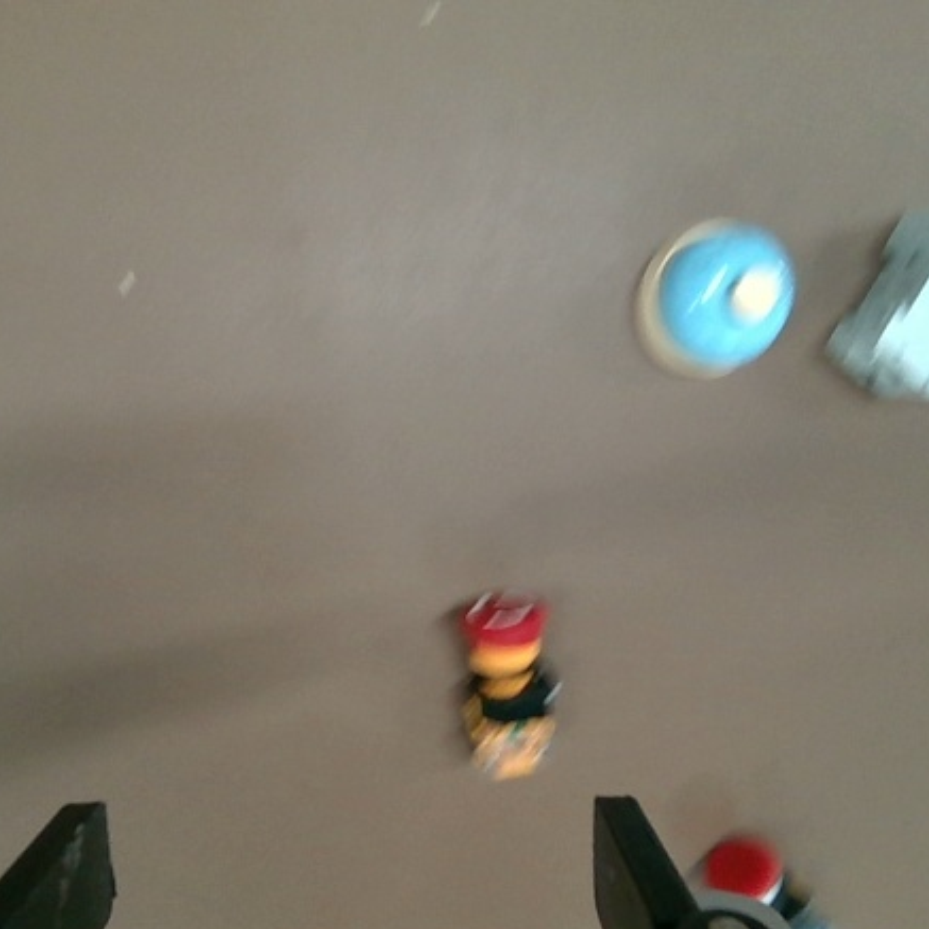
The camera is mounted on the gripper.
Q1. How far does the arm still need to advance before the fingertips are even with the red-topped button seen at x=742, y=866, in cm? Round it.
A1. 24 cm

Q2. how much do we translate the arm in the plane normal to the approach direction to target the red-topped button seen at x=742, y=866
[cm] Round it.
A2. 19 cm to the right; 15 cm down

